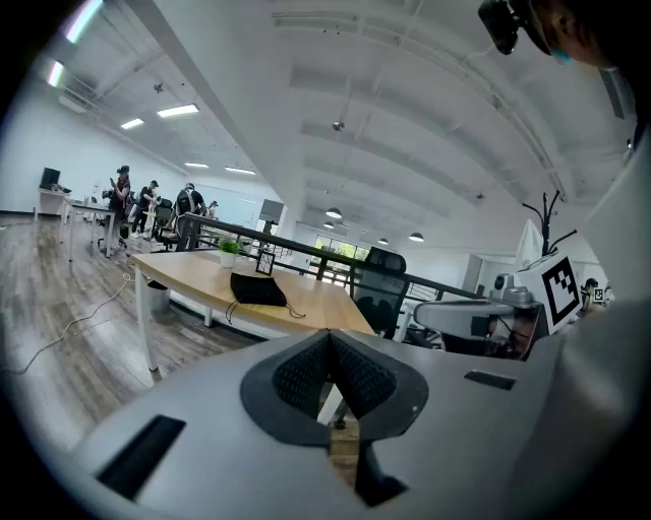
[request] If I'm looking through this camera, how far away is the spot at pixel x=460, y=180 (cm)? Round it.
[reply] 305 cm
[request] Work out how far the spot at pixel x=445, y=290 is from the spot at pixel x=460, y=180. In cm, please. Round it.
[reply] 362 cm
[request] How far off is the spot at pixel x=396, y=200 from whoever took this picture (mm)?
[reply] 4847 mm
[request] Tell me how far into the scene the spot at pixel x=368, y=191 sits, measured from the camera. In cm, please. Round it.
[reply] 484 cm
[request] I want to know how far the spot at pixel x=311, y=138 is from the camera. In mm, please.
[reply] 3332 mm
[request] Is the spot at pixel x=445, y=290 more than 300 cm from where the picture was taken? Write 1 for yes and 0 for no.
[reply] 0
